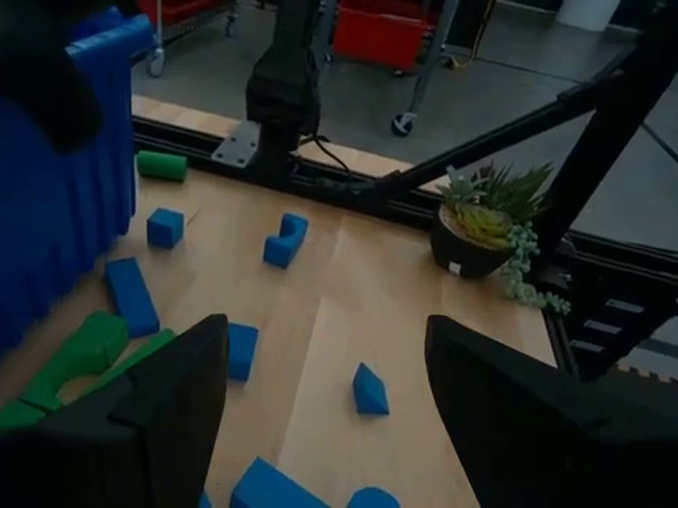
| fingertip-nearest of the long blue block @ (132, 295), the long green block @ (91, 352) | the long green block |
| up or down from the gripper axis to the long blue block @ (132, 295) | down |
